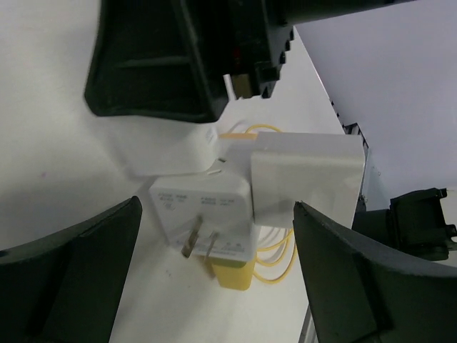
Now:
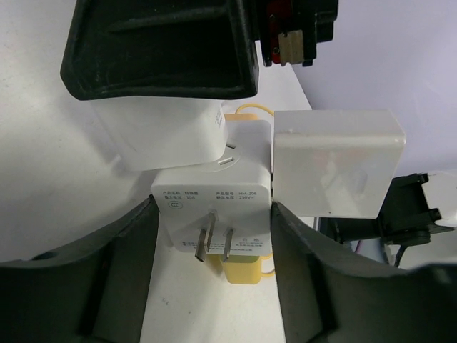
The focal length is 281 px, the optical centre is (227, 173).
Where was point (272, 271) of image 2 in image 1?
[269, 281]
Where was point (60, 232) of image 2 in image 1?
[77, 217]
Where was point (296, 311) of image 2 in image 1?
on the gripper
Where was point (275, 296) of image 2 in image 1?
[270, 305]
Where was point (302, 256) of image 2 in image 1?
on the gripper
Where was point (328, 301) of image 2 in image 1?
on the gripper
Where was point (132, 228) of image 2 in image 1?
on the gripper
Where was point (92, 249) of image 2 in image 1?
on the gripper
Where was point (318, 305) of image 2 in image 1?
on the gripper
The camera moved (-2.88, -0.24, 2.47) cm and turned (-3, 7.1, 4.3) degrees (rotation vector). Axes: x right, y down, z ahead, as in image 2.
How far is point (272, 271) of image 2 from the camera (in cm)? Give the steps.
Match in image 1: (269, 281)
Lens distortion: small
With the camera's turn undone = (269, 281) rotated by (3, -7.1, -4.3) degrees = (241, 261)
Disparity in x = 241 - 272 = -31 px
Pixels from centre = 241 - 227 = 14 px
Depth = (focal length * move right - pixels from centre * move ahead) / disparity = (281 * (-2.88) - 14 * 2.47) / (-31) = (-809.28 - 34.58) / (-31) = -843.86 / (-31) = 27.2 cm
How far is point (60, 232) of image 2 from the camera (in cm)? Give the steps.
Match in image 1: (77, 217)
Lens distortion: small
With the camera's turn undone = (77, 217) rotated by (3, -7.1, -4.3) degrees = (34, 218)
Disparity in x = 34 - 60 = -26 px
Pixels from centre = 34 - 227 = -193 px
Depth = (focal length * move right - pixels from centre * move ahead) / disparity = (281 * (-2.88) - (-193) * 2.47) / (-26) = (-809.28 - (-476.71)) / (-26) = -332.57 / (-26) = 12.8 cm
